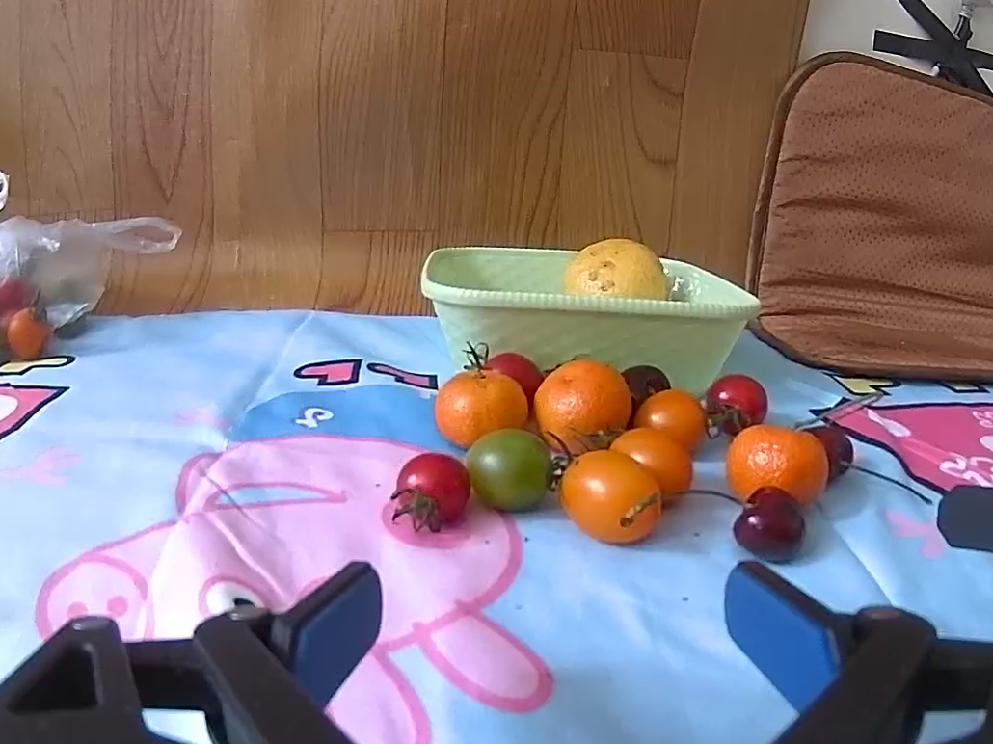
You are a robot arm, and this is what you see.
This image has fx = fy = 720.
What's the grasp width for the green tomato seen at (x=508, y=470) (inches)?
My estimate is 1.2 in.

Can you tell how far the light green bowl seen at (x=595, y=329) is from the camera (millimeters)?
About 333 mm from the camera.

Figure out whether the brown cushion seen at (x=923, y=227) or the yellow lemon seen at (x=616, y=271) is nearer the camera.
The yellow lemon is the nearer one.

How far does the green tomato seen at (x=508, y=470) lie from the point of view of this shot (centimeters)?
Maybe 24.6 cm.

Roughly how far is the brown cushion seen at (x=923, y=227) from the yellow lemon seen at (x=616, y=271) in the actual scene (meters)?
My estimate is 0.303 m.

